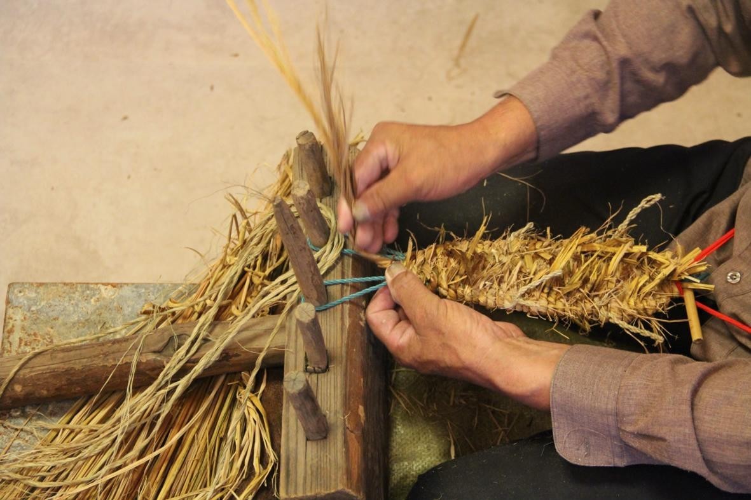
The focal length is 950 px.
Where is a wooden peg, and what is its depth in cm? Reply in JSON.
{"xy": [299, 255], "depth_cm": 84.6}
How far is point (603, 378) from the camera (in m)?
0.815
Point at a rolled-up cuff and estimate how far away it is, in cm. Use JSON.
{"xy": [589, 405], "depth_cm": 81.6}
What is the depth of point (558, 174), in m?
1.029
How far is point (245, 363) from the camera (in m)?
0.942
